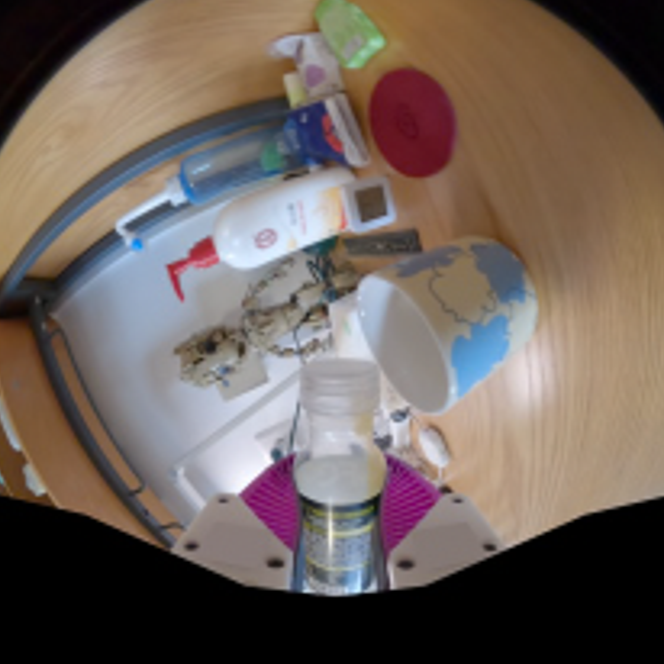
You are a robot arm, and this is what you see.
From where the picture was taken, the spot at pixel x=352, y=449 is about 10.8 cm away.
From the viewpoint of this photo, the spot at pixel x=201, y=272 is 43.3 cm away.
The image puts the spot at pixel x=269, y=501 at a depth of 9.3 cm.
As the crow flies, the spot at pixel x=285, y=198 to the spot at pixel x=352, y=449 is 20.9 cm.
The spot at pixel x=517, y=317 lies at roughly 12.0 cm from the camera.
Of the spot at pixel x=439, y=288 and the spot at pixel x=204, y=136, the shallower in depth is the spot at pixel x=439, y=288.
In this image, the depth of the spot at pixel x=285, y=198 is roughly 22.6 cm.
